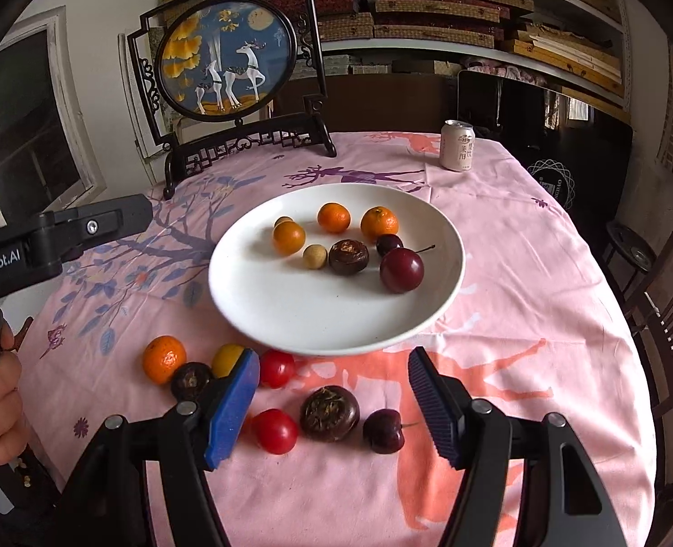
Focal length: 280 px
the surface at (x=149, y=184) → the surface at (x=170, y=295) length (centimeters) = 140.1
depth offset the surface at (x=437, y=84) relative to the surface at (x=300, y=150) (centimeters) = 31.4
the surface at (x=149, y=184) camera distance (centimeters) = 124.7
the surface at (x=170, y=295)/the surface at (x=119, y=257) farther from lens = surface at (x=119, y=257)
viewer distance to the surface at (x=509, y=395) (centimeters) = 16.5
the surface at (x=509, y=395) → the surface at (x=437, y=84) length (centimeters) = 118.5
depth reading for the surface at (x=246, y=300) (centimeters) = 25.2
